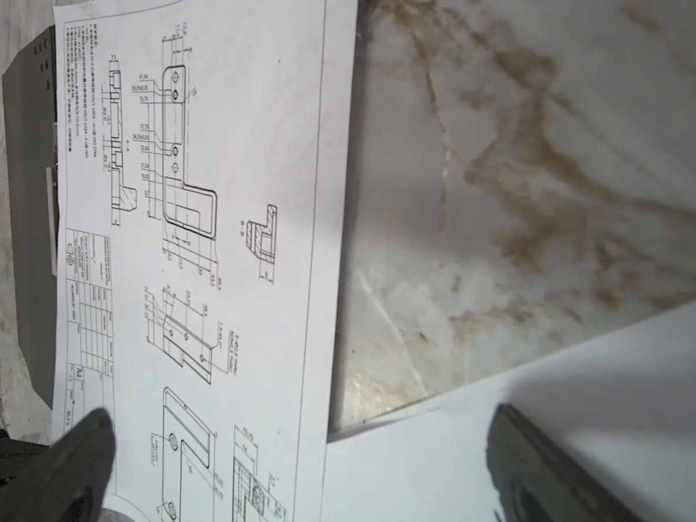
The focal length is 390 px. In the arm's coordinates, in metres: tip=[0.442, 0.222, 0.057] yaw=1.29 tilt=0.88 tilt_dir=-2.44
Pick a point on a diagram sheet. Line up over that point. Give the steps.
Diagram sheet: pixel (203, 73)
Where the gripper would land: (378, 378)
Gap right in the image ≈ -0.083 m
Gap up in the image ≈ 0.101 m
Image right, in the arm's axes = (cos(yaw), sin(yaw)) = (cos(1.29), sin(1.29)) = (0.277, 0.961)
Image up, in the arm's axes = (-sin(yaw), cos(yaw)) = (-0.961, 0.277)
Move = gap right · image right + gap up · image up = -0.083 · (0.277, 0.961) + 0.101 · (-0.961, 0.277) = (-0.120, -0.052) m
New position = tip + move = (0.442, 0.222) + (-0.120, -0.052) = (0.322, 0.170) m
Length of the move = √((-0.120)² + (-0.052)²) = 0.131 m
Lined up before the move (within 0.02 m)? 0.131 ≥ 0.02, so no
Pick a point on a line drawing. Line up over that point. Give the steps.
Line drawing: pixel (258, 232)
Where the gripper would land: (378, 378)
Gap right in the image ≈ -0.052 m
Gap up in the image ≈ 0.038 m
Image right, in the arm's axes = (cos(yaw), sin(yaw)) = (cos(1.29), sin(1.29)) = (0.277, 0.961)
Image up, in the arm's axes = (-sin(yaw), cos(yaw)) = (-0.961, 0.277)
Move = gap right · image right + gap up · image up = -0.052 · (0.277, 0.961) + 0.038 · (-0.961, 0.277) = (-0.051, -0.039) m
New position = tip + move = (0.442, 0.222) + (-0.051, -0.039) = (0.391, 0.183) m
Length of the move = √((-0.051)² + (-0.039)²) = 0.064 m
Lined up before the move (within 0.02 m)? 0.064 ≥ 0.02, so no
